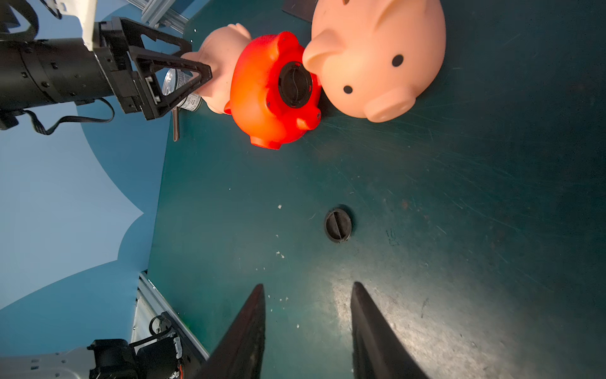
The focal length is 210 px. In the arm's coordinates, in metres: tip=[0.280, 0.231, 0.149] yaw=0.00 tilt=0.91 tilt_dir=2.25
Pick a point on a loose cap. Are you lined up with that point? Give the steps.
Loose cap: at (338, 225)
Where the gripper would land if it went straight down: (395, 261)
Offset right in the picture ≈ -0.059 m
Offset up in the picture ≈ 0.031 m
Picture right, in the arm's axes = (cos(yaw), sin(yaw)) = (cos(0.00), sin(0.00)) = (1.000, 0.000)
Picture up, in the arm's axes = (-sin(yaw), cos(yaw)) = (0.000, 1.000)
Move = offset right × picture right + offset up × picture up = -0.059 × (1.000, 0.000) + 0.031 × (0.000, 1.000) = (-0.059, 0.031) m
Goal = tip + move = (0.280, 0.231) + (-0.059, 0.031) = (0.221, 0.262) m
Length of the move = √((-0.059)² + 0.031²) = 0.067 m
Lined up (within 0.02 m)? 0.067 ≥ 0.02, so no
